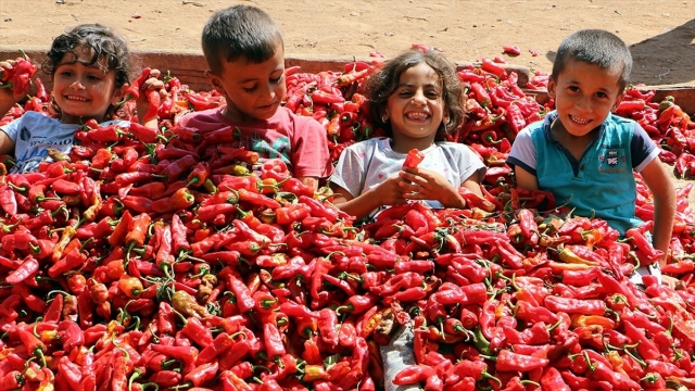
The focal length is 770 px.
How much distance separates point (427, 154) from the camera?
15.7 feet

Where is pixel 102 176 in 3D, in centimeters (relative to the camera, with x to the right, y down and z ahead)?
(-138, -11, 434)

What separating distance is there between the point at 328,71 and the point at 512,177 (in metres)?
1.89

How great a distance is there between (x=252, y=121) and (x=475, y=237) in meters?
1.64

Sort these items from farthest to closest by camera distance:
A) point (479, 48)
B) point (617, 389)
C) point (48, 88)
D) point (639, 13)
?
point (639, 13) > point (479, 48) > point (48, 88) > point (617, 389)

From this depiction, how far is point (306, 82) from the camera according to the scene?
19.0 ft

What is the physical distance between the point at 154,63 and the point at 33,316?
297cm

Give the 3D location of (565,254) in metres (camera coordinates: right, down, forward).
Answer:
(1.07, 0.29, 3.80)

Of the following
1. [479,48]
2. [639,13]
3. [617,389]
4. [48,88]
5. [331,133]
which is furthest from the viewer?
[639,13]

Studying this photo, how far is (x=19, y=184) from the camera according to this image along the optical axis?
426cm

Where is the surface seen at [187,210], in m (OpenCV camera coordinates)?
(-0.84, 0.08, 4.05)

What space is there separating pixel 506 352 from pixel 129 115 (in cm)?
326

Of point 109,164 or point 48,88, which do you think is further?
point 48,88

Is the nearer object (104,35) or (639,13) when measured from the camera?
(104,35)

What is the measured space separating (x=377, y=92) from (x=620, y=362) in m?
2.45

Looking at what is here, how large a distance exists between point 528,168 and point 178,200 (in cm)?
204

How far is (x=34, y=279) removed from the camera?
12.5 feet

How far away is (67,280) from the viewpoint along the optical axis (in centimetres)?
380

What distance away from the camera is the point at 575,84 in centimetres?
421

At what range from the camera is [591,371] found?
325 centimetres

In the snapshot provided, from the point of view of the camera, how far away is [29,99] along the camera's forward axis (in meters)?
5.89

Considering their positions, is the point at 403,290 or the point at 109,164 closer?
the point at 403,290

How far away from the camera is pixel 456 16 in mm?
8867
